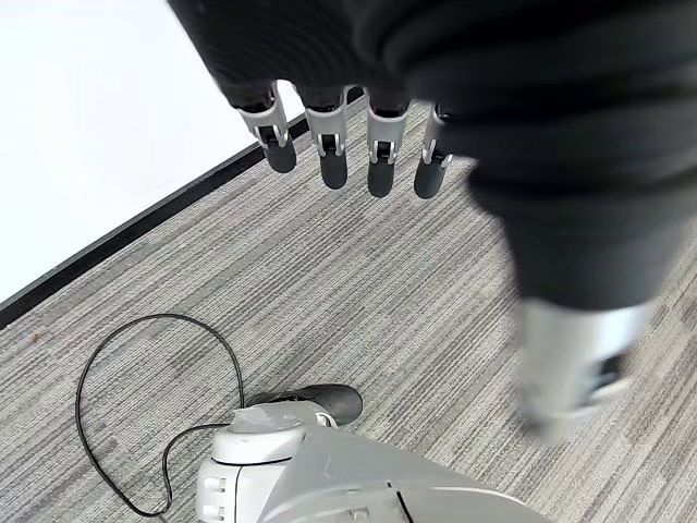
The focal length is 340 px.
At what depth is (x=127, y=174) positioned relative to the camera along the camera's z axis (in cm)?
48.3

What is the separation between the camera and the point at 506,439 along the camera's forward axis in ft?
2.03

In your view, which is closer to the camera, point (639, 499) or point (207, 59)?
point (207, 59)

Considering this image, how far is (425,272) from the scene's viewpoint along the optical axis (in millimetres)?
669

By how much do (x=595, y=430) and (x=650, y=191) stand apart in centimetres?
76.3

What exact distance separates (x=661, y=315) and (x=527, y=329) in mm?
868

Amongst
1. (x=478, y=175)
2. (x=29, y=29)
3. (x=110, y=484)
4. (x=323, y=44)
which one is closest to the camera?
(x=323, y=44)

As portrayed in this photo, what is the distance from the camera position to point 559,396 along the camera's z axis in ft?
0.41

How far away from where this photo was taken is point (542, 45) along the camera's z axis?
0.170ft

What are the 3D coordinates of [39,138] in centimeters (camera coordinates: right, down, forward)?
(-33.2, -14.7, 35.8)

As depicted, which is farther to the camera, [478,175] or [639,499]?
[639,499]

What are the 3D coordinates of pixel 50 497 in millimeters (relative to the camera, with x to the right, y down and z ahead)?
(-451, 321, 498)

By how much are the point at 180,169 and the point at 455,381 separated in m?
0.59

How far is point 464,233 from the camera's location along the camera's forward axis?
704 millimetres

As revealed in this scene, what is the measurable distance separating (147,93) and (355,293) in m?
0.41

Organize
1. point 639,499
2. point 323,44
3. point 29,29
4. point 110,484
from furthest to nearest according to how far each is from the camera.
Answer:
1. point 639,499
2. point 110,484
3. point 29,29
4. point 323,44

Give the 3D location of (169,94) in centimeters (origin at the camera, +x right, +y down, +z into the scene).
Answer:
(-22.9, -22.6, 42.2)

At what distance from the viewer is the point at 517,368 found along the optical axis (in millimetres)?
651

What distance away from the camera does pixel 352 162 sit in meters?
0.70

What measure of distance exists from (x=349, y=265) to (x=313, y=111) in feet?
1.68

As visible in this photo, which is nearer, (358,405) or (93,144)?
(93,144)

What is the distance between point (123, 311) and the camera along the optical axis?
568 millimetres

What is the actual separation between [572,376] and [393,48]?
0.11m
